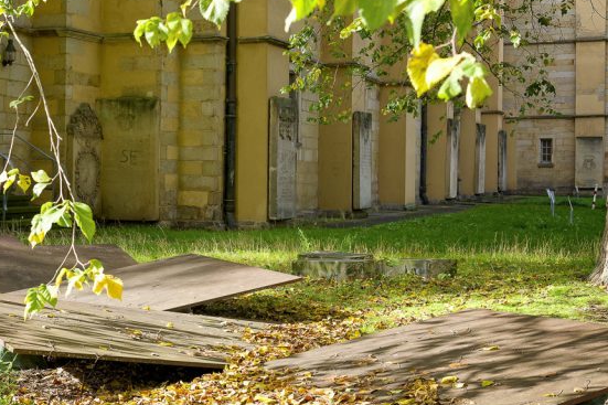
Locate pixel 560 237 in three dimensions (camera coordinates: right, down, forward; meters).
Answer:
(4.35, 0.59, 17.19)

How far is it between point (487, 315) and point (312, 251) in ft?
22.4

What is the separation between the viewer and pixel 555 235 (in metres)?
17.9

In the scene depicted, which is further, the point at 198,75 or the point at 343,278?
the point at 198,75

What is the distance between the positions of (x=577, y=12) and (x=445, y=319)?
130ft

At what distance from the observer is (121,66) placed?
1888 cm

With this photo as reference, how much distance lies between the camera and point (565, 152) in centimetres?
4581

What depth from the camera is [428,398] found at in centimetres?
517

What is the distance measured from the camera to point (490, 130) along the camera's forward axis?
41011 mm

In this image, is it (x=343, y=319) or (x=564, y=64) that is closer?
(x=343, y=319)

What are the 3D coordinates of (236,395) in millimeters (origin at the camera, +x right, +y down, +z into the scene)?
(-401, 1138, 5832)

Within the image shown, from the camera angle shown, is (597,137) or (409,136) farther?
(597,137)

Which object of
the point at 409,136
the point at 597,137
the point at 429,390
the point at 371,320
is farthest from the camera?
the point at 597,137

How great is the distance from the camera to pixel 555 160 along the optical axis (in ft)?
151

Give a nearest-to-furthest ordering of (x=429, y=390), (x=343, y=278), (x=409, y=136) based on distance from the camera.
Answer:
(x=429, y=390)
(x=343, y=278)
(x=409, y=136)

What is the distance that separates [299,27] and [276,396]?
14.8 m

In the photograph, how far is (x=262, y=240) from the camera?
1603 centimetres

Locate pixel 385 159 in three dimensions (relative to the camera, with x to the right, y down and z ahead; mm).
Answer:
(2170, -1162, 26445)

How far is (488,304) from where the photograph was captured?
930 cm

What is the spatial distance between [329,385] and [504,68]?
9.60m

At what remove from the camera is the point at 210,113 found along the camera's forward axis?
18971mm

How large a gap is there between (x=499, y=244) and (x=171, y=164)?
6574 mm

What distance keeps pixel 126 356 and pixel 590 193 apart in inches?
1531
